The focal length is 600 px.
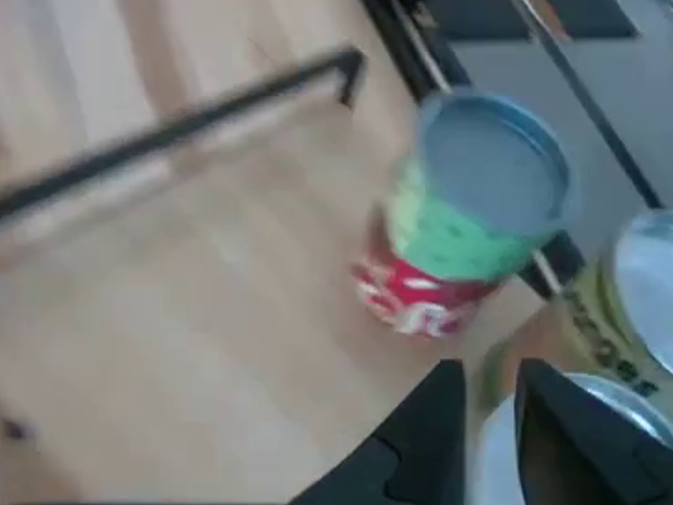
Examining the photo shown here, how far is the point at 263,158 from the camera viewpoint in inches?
11.68

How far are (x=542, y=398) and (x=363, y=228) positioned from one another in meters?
0.210

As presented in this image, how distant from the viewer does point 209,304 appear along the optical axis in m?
0.248

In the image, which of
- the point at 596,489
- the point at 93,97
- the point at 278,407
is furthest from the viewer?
the point at 93,97

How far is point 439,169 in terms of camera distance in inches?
7.96

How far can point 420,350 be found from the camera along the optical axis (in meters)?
0.258

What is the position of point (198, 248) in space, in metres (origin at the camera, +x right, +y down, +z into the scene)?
(-0.055, -0.001, 0.260)

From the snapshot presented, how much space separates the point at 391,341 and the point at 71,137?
307 millimetres

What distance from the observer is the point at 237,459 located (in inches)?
8.55

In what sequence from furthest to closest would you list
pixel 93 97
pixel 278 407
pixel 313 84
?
pixel 93 97, pixel 313 84, pixel 278 407

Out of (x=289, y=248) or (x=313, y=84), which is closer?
(x=289, y=248)

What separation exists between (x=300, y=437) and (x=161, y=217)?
10.9 centimetres

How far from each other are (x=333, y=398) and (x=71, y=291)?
105 millimetres

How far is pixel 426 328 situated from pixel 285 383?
64mm

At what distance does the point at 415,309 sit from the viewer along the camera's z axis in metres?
0.246

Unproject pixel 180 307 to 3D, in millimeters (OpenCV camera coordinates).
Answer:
(-59, 22, 244)

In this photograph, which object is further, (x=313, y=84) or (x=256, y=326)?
(x=313, y=84)

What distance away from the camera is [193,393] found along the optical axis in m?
0.227

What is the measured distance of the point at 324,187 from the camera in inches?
11.62

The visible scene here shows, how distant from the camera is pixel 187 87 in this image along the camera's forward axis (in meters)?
0.506

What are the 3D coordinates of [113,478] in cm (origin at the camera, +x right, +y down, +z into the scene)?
(-7.2, 7.4, 20.6)

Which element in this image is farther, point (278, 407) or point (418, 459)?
point (278, 407)

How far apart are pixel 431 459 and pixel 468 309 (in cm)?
18.5
